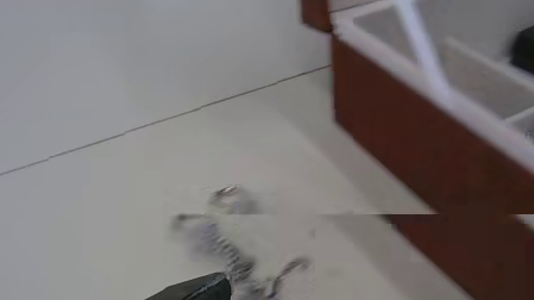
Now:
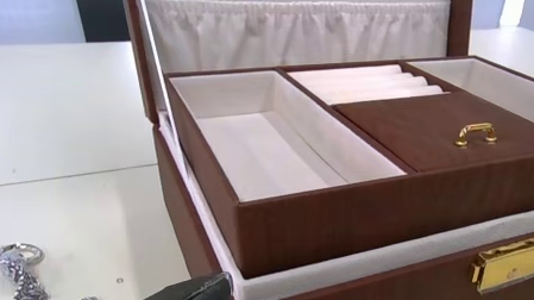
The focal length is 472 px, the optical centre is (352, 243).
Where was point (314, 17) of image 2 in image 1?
out of view
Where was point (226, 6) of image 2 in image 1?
out of view
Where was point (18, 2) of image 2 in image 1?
out of view
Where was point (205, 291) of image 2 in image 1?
on the gripper
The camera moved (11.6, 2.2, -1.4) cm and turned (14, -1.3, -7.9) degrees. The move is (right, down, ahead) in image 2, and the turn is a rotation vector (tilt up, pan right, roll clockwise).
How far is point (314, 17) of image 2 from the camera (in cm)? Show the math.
Match in image 1: out of view, so can't triangulate
Depth by eye: about 29.7 cm
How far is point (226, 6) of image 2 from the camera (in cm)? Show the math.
Match in image 1: out of view, so can't triangulate
Depth by eye: about 27.3 cm
